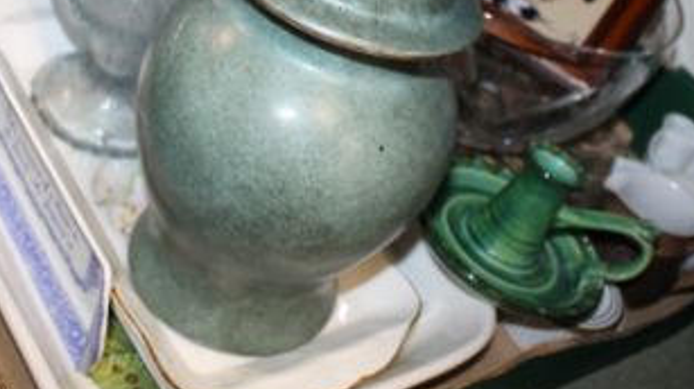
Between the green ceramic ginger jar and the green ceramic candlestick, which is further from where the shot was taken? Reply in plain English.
Given the green ceramic candlestick and the green ceramic ginger jar, the farther one from the lens is the green ceramic candlestick.

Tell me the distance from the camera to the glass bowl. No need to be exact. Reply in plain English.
Relative to the camera, the glass bowl sits at a depth of 94 cm.

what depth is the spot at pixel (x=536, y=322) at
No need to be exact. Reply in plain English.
The depth at the spot at pixel (x=536, y=322) is 85 cm.

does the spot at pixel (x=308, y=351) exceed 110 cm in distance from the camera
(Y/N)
N

